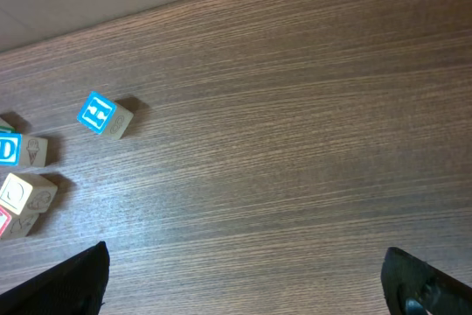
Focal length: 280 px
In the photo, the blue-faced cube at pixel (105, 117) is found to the left of the gripper.
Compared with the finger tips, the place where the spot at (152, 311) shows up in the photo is lower.
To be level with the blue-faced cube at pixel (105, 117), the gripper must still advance 169 millimetres.
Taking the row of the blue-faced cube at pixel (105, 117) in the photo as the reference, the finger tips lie below it.
